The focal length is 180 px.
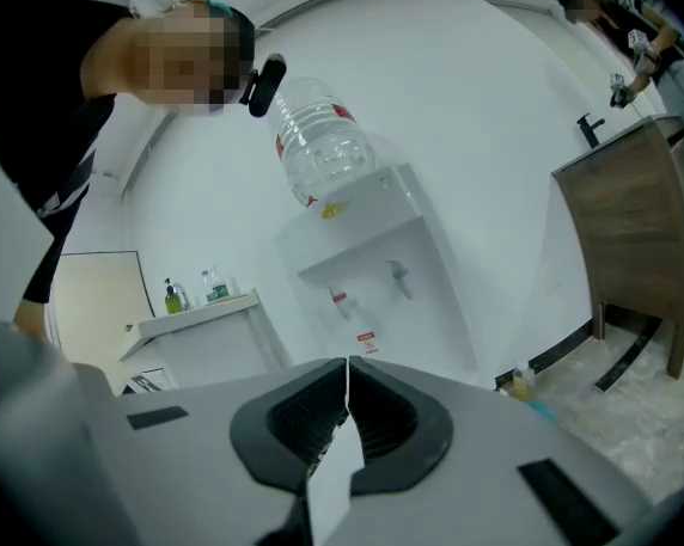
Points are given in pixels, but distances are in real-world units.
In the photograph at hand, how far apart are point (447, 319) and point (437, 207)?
40.9 cm

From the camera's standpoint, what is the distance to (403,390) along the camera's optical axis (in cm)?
6.8

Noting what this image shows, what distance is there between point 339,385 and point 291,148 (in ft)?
1.60

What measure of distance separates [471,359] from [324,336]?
288 mm

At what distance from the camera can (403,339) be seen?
1.050 ft

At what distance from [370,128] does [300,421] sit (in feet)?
2.60

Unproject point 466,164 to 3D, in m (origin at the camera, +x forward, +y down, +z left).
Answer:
(0.486, -0.374, -0.430)

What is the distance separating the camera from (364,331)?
34.3 centimetres

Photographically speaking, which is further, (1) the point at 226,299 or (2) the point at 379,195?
(1) the point at 226,299

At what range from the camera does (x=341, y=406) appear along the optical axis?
0.10 meters

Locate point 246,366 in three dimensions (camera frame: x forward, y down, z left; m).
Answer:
(0.680, 0.400, 0.407)

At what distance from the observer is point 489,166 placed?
464 millimetres

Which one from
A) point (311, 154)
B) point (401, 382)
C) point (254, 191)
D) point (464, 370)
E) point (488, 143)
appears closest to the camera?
point (401, 382)

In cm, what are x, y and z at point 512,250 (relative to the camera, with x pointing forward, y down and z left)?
(47.3, -7.4, -58.1)

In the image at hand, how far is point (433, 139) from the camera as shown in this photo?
1.658ft

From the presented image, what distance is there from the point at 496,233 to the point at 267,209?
863 millimetres

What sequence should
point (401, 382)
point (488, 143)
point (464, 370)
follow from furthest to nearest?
point (488, 143) → point (464, 370) → point (401, 382)

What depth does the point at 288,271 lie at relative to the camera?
0.35 meters

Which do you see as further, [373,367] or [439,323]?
[439,323]

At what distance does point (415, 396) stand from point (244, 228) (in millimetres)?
853

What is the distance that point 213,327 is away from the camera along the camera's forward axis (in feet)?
1.98

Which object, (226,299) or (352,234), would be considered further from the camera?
(226,299)

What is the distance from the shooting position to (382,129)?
55.0cm
